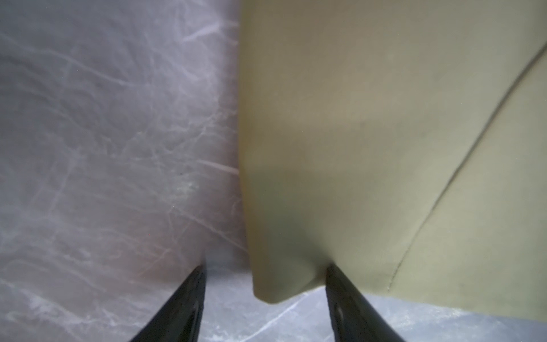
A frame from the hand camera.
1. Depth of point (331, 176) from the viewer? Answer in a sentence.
From where the picture was taken, point (331, 176) is about 8.2 centimetres away.
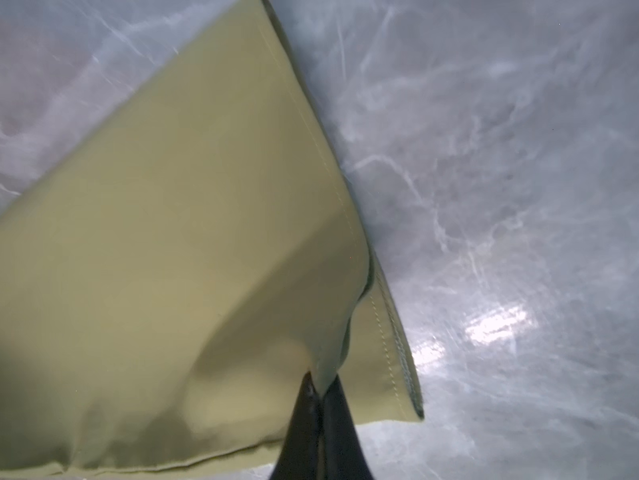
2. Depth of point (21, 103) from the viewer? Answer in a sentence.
From where the picture was taken, point (21, 103) is about 21.4 centimetres away.
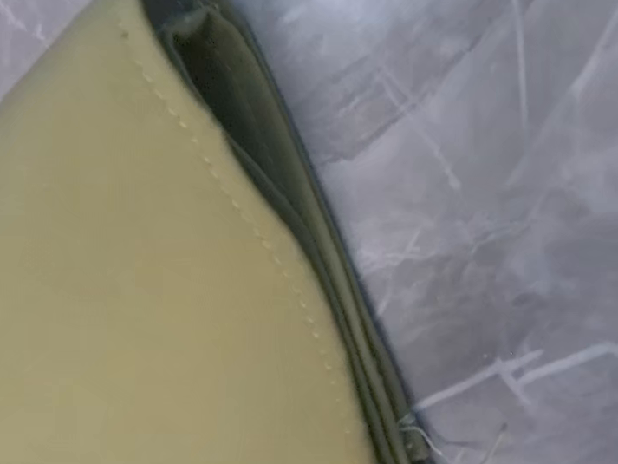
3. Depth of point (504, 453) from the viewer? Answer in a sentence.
From where the picture was taken, point (504, 453) is about 10.9 centimetres away.
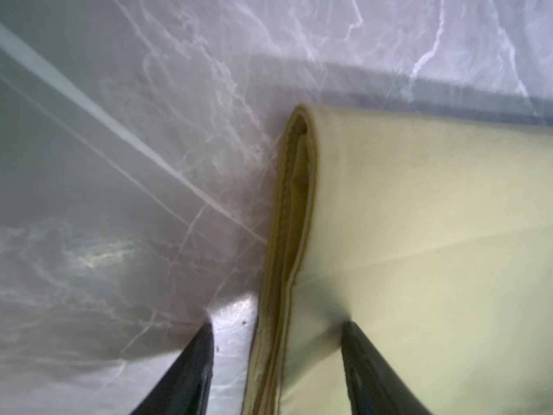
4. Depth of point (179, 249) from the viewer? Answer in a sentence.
From where the picture was taken, point (179, 249) is about 8.6 centimetres away.
